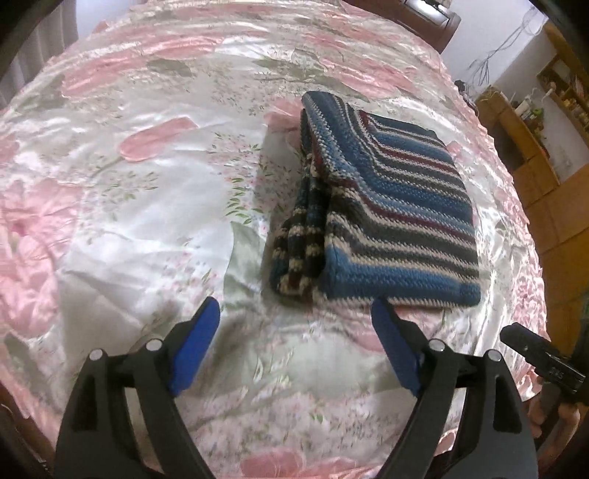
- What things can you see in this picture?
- A folded knitted garment on a flowery bedspread, black gripper jaws, a hand holding a black device, and some wooden furniture.
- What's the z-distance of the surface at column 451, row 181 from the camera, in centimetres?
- 24.2 centimeters
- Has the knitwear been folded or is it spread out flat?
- Folded
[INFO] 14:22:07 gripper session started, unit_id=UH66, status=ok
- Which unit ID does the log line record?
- UH66
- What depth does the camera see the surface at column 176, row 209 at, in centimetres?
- 18.9 centimeters
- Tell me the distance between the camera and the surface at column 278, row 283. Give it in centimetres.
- 19.4 centimeters
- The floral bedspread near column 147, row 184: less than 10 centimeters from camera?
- no
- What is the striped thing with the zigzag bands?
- A knitted garment, probably a sweater
